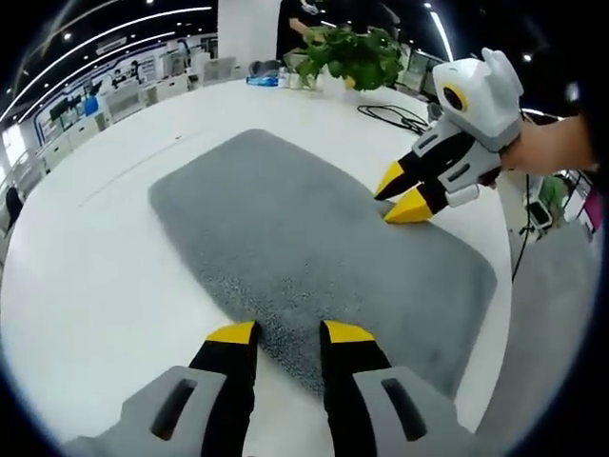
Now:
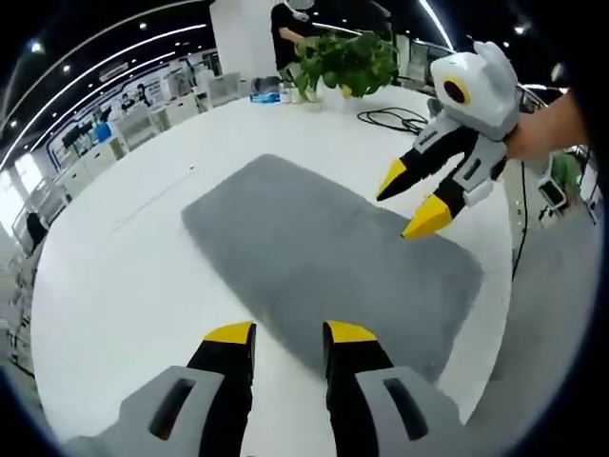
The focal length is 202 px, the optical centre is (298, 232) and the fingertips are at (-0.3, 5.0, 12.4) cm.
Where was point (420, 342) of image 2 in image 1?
[434, 346]
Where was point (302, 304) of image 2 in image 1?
[296, 296]
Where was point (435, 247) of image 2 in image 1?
[442, 245]
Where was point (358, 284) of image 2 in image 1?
[361, 277]
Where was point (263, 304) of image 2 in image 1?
[248, 294]
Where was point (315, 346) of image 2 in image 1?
[311, 345]
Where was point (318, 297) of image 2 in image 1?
[315, 289]
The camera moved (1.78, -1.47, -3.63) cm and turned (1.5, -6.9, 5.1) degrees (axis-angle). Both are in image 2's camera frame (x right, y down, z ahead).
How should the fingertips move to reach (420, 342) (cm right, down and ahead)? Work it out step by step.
In image 1: (434, 346)
Lens distortion: too large to triangulate
Depth by eye ~ 14.2 cm
Right of the camera ~ 11.3 cm
Down from the camera ~ 10.2 cm
From the fingertips = (right, down, depth) - fingertips = (11.3, 10.2, 14.2) - (-0.3, 5.0, 12.4) = (11.6, 5.2, 1.8) cm
Would the fingertips close on that exact spot? no
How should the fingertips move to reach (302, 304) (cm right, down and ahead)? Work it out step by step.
In image 1: (296, 296)
Lens distortion: small
With the camera's turn undone = (296, 296) rotated by (-1.5, 6.9, -5.1) degrees = (327, 301)
Shift in x = 327 - 302 = 25 px
Pixels from centre = 327 - 298 = 29 px
Depth = (focal length * move right - pixels from centre * move ahead) / shift = (202 * 1.78 - 29 * (-3.63)) / 25 = (359.56 - (-105.27)) / 25 = 464.83 / 25 = 18.6 cm
Right of the camera ~ 0.3 cm
Down from the camera ~ 6.9 cm
From the fingertips = (right, down, depth) - fingertips = (0.3, 6.9, 18.6) - (-0.3, 5.0, 12.4) = (0.6, 1.9, 6.2) cm
Would the fingertips close on that exact spot? no
